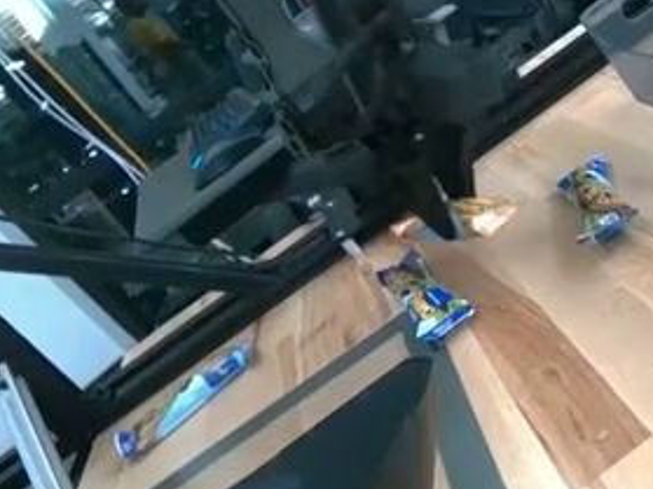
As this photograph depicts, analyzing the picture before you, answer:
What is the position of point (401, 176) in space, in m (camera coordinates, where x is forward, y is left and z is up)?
(0.522, -0.053, 0.046)

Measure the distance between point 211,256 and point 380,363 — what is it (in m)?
0.316

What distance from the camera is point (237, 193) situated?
3.637 feet

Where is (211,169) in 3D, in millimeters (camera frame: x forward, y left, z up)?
(1159, 157, 108)

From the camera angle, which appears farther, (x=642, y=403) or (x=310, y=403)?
(x=310, y=403)

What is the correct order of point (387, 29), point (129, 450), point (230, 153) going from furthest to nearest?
1. point (230, 153)
2. point (129, 450)
3. point (387, 29)

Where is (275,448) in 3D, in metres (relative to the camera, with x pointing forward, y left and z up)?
(0.533, 0.032, -0.139)

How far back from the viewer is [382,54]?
45.8 centimetres

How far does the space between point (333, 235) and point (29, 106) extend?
3487 mm

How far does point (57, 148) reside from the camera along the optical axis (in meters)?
3.962

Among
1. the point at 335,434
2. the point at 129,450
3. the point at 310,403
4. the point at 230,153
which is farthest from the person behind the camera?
the point at 230,153

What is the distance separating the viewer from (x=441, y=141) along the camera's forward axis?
0.526 m

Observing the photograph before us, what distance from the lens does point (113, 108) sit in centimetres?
393.3

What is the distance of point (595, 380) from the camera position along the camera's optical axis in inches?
14.27

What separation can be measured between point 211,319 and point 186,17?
10.814 ft

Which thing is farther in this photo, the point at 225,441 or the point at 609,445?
the point at 225,441

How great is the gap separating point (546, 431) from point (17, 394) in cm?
54.8

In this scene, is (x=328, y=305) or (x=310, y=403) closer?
(x=310, y=403)

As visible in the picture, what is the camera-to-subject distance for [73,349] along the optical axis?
3652 mm

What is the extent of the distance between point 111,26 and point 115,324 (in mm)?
1388

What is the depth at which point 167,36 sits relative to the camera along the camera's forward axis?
385.8cm

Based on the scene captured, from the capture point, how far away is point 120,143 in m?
3.967

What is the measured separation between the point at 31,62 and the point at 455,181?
3.706 m
